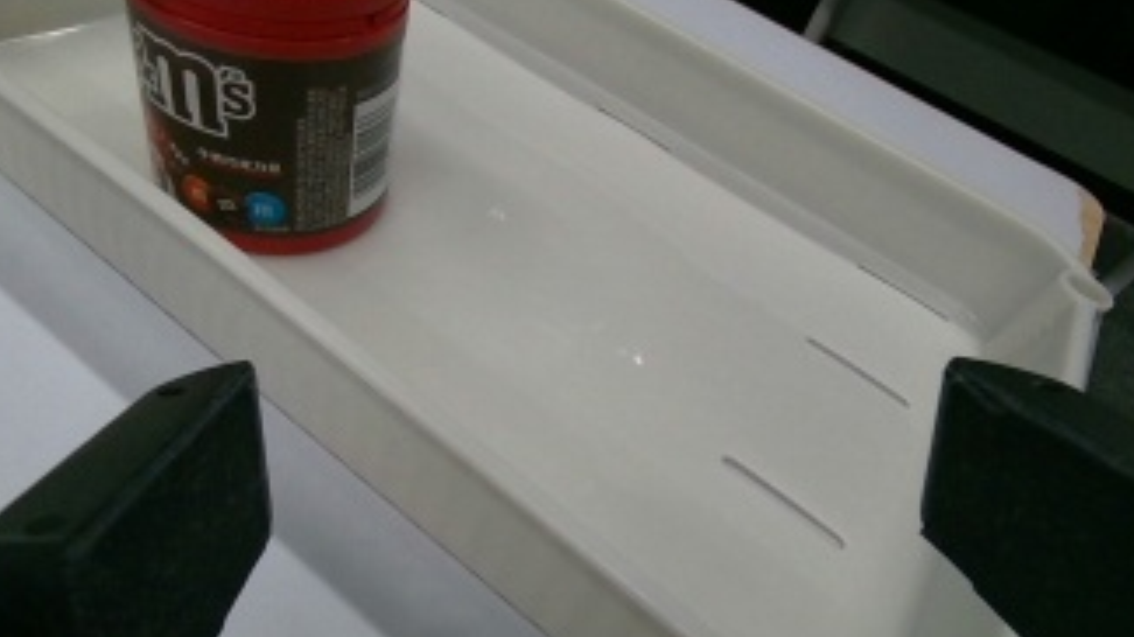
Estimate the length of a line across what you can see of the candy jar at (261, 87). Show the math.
True size ≈ 5.9 cm
Endpoints: (141, 87), (397, 87)
Size in pixels = 397 - 141 = 256 px
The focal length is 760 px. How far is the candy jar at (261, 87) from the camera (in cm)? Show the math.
Depth = focal length * true size / size in pixels = 760 * 5.9 / 256 = 17.5 cm
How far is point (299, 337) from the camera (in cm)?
15.1
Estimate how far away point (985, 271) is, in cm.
25.5
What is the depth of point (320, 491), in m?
0.168
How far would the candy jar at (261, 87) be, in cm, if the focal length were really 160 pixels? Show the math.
Depth = focal length * true size / size in pixels = 160 * 5.9 / 256 = 3.7 cm
